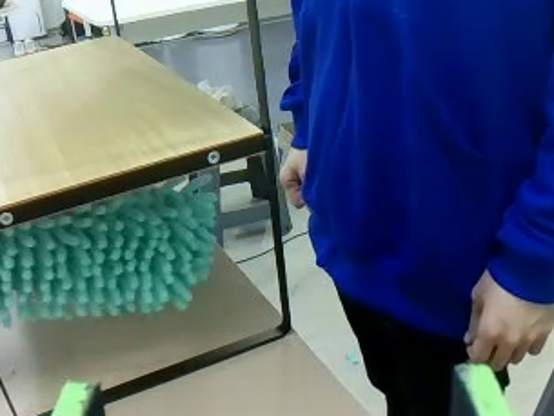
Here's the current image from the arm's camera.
What's the 3D distance the surface at column 180, row 302 to the surface at column 458, row 0?
=> 301 mm
What's the distance from my viewpoint to the surface at column 534, row 402?
=> 1407 mm
Tell me how far into the scene the surface at column 458, row 0 sits, measured from the camera.
=> 451 mm
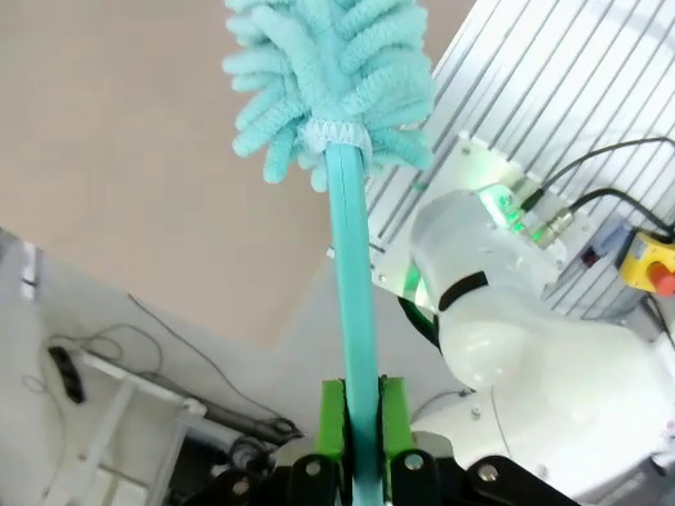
What's the 3D distance the surface at column 190, row 362 to the surface at column 229, row 177?
=> 1508 mm
What's the distance from my viewpoint to the surface at column 482, row 376?
=> 398 mm
Tell me how far into the scene the surface at column 605, row 63 sits, measured from the camera.
=> 494 mm
